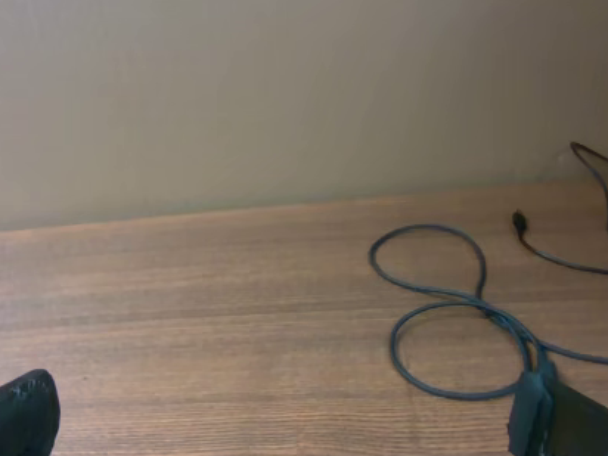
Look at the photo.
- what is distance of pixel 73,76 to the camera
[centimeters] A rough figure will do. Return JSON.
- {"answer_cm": 57}
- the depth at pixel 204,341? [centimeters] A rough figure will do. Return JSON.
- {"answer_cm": 40}
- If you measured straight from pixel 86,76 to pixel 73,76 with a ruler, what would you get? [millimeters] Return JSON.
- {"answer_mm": 17}
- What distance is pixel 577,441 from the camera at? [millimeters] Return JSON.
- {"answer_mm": 78}
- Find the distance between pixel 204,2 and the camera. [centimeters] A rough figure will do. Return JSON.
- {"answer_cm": 54}
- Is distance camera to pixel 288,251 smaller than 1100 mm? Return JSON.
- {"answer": true}
